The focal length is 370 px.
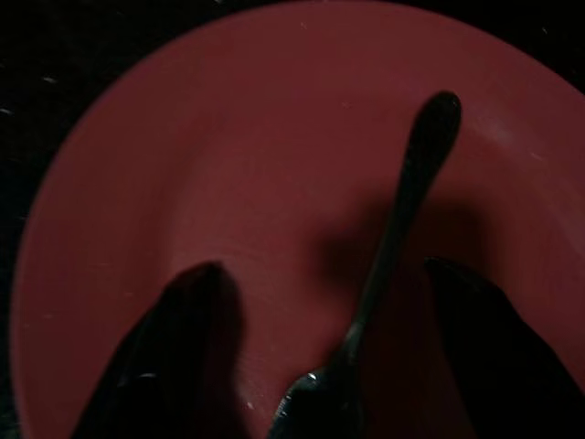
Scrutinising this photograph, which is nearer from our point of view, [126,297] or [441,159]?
[126,297]

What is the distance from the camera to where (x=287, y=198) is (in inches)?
4.92

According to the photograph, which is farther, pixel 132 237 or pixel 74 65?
pixel 74 65

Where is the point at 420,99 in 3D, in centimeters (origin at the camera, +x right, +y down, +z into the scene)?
(4.9, -4.5, 14.4)

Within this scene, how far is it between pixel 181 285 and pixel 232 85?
0.245 ft

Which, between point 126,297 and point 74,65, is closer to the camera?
point 126,297

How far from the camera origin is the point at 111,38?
0.542 feet

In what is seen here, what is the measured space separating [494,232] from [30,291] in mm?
140

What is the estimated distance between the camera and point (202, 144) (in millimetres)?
127

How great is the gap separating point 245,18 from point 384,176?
7.6 centimetres

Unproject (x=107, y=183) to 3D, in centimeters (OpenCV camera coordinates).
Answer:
(-5.6, -0.9, 11.0)

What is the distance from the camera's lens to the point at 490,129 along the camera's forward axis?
0.458ft

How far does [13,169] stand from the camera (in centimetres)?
12.7

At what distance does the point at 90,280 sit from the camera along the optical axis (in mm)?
99

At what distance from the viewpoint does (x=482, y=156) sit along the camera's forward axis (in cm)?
13.8

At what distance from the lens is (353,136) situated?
135 millimetres

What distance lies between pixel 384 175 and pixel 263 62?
0.197 feet
